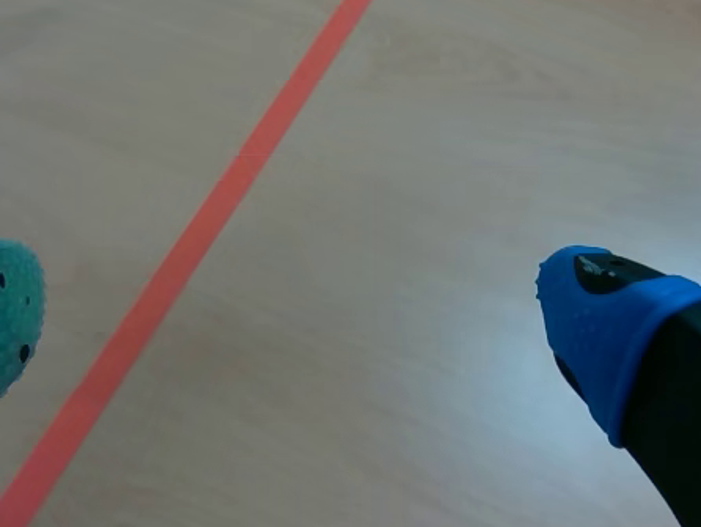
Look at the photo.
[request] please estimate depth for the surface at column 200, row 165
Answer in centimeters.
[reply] around 38.7 centimeters
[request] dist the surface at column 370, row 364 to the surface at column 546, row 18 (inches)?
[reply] around 11.0 inches
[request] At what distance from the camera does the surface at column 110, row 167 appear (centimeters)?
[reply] around 39.2 centimeters
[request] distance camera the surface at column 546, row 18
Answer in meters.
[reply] around 0.427 meters
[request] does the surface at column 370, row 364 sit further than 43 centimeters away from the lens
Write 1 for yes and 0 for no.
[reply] 0
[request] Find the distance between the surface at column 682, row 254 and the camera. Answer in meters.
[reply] around 0.332 meters
